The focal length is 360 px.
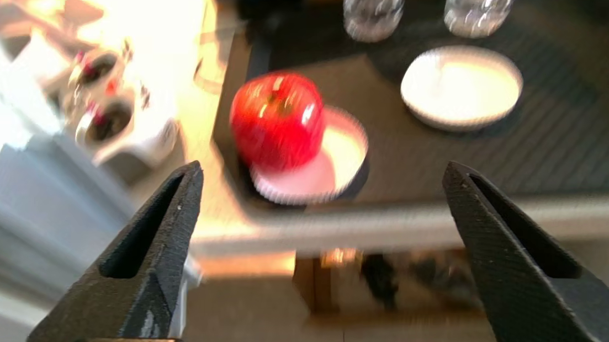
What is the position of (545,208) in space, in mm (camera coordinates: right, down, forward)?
(200, 31, 299)

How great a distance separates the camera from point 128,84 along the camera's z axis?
341mm

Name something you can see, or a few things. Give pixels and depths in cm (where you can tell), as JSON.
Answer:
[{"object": "apple", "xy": [278, 121], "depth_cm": 29.2}, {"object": "small white plate", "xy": [342, 160]}]

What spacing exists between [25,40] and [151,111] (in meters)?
0.28

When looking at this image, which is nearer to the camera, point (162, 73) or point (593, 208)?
point (593, 208)

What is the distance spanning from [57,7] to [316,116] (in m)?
0.48

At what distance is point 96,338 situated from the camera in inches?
2.54

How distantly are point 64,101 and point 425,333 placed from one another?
41.30 inches

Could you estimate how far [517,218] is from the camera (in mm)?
100

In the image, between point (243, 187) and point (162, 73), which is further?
point (162, 73)

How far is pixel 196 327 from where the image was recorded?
1.07m

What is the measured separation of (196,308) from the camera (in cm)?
110.9

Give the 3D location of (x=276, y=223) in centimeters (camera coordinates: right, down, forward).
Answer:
(-2.5, 4.5, 30.7)

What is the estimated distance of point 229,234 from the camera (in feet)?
1.00

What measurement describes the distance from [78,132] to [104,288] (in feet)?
0.99

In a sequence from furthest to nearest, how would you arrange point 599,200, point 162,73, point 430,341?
point 430,341, point 162,73, point 599,200

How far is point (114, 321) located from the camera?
6.8cm

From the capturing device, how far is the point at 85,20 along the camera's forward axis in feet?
1.76
